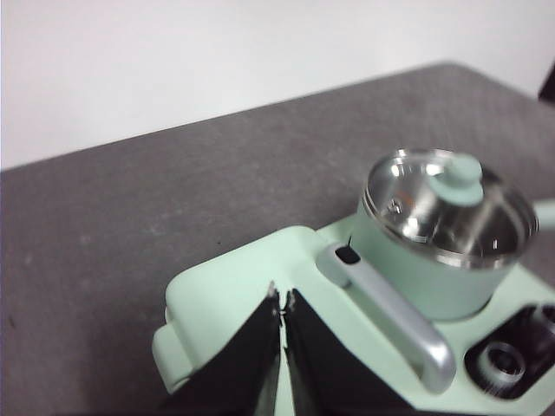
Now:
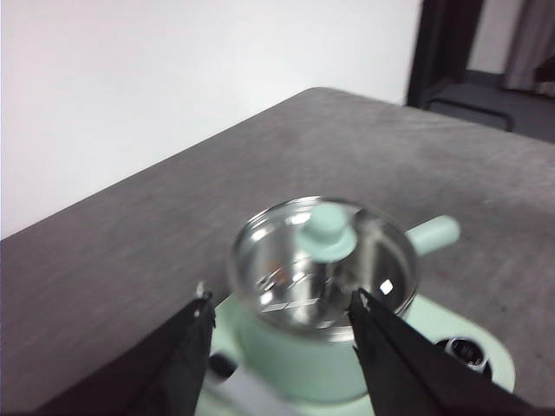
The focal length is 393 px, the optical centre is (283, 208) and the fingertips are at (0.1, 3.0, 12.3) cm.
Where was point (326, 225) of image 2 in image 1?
[462, 172]
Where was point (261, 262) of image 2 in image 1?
[388, 192]
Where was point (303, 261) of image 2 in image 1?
[425, 202]
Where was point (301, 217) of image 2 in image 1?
[431, 167]
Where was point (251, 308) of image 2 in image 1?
[380, 220]
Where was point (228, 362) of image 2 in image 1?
[354, 252]
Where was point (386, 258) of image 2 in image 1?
[499, 223]
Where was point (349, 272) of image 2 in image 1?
[460, 225]
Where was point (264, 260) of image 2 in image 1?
[391, 192]
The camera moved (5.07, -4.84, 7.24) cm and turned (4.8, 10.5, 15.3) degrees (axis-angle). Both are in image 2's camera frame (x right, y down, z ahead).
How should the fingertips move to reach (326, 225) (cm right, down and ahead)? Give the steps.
Match in image 1: (462, 172)
Lens distortion: small
With the camera's turn undone = (462, 172) rotated by (-4.8, -10.5, -15.3) degrees = (370, 172)
Parallax in y = 172 - 225 = -53 px
Pixels from centre = 172 - 208 = -36 px
Depth = (focal length · move down - pixels from centre · move ahead) / parallax = (393 · (-4.84) - (-36) · 7.24) / (-53) = (-1902.12 - (-260.64)) / (-53) = -1641.48 / (-53) = 31.0 cm
Right of the camera = (x - centre x) · depth / focal length = (326 - 283) · 31.0 / 393 = 3.4 cm
Down from the camera = (y - centre y) · depth / focal length = (225 - 208) · 31.0 / 393 = 1.3 cm
Offset = (right, down, depth) - fingertips = (3.4, 1.3, 31.0) - (0.1, 3.0, 12.3) = (3.3, -1.7, 18.7) cm
Between the fingers? no
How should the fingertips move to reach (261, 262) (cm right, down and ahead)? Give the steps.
Match in image 1: (388, 192)
Lens distortion: small
With the camera's turn undone = (388, 192) rotated by (-4.8, -10.5, -15.3) degrees = (311, 208)
Parallax in y = 208 - 262 = -54 px
Pixels from centre = 208 - 208 = 0 px
Depth = (focal length · move down - pixels from centre · move ahead) / parallax = (393 · (-4.84) - 0 · 7.24) / (-54) = (-1902.12 - 0) / (-54) = -1902.12 / (-54) = 35.2 cm
Right of the camera = (x - centre x) · depth / focal length = (261 - 283) · 35.2 / 393 = -2.0 cm
Down from the camera = (y - centre y) · depth / focal length = (262 - 208) · 35.2 / 393 = 4.8 cm
Offset = (right, down, depth) - fingertips = (-2.0, 4.8, 35.2) - (0.1, 3.0, 12.3) = (-2.1, 1.8, 22.9) cm
Between the fingers? no
